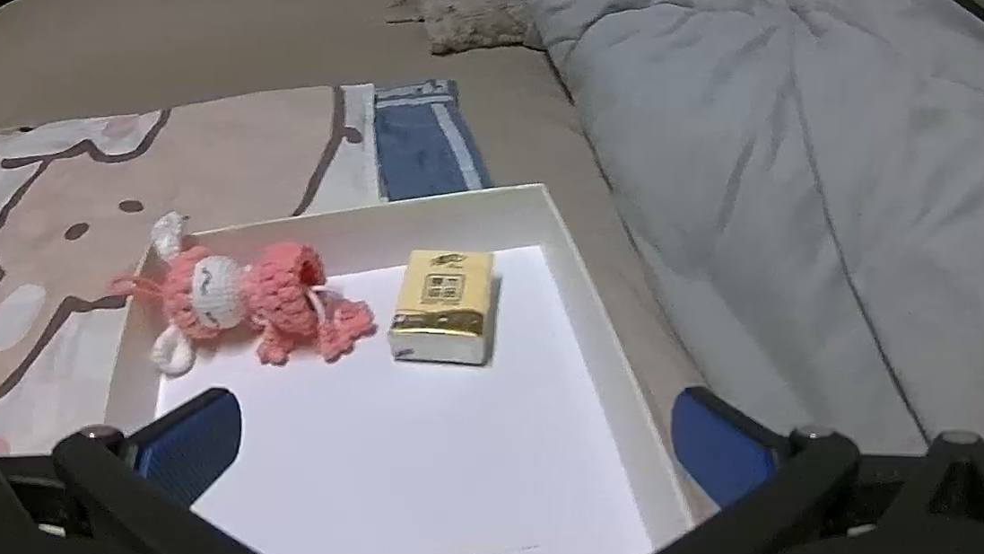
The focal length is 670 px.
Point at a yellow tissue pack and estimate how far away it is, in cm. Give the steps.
Pixel: (444, 311)
Opposite edges: (395, 303), (495, 310)
Size in pixels = √((495 − 395)² + (310 − 303)²) = 100 px
Physical size ≈ 5.7 cm
Depth = focal length × physical size ÷ size in pixels = 670 × 5.7 ÷ 100 = 38.2 cm
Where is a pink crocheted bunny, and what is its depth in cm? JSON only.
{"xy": [242, 302], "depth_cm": 37.5}
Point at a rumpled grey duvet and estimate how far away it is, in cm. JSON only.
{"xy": [807, 10], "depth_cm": 45.0}
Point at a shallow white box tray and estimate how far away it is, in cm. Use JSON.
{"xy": [523, 444], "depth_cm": 33.4}
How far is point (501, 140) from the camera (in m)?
0.587
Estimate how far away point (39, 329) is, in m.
0.395
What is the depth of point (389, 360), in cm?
38.0
